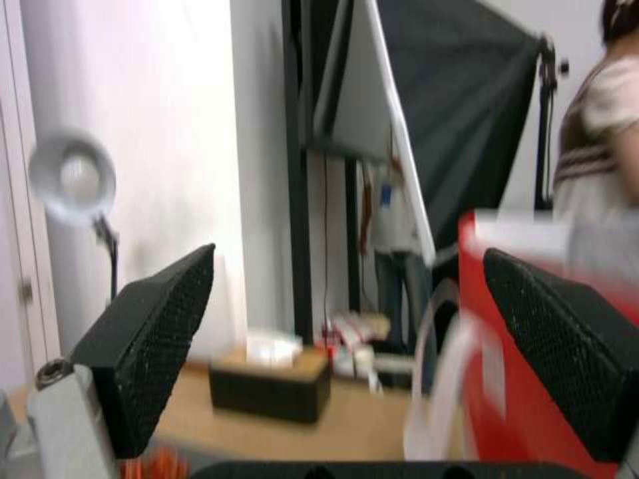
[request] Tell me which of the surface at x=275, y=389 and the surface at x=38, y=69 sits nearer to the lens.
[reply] the surface at x=275, y=389
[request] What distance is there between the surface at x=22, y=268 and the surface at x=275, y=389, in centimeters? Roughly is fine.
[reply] 76 cm
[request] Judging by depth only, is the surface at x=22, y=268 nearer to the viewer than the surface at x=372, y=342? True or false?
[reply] true
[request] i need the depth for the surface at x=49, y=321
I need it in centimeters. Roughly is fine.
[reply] 89 cm
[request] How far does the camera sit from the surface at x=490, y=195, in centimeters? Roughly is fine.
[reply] 94 cm
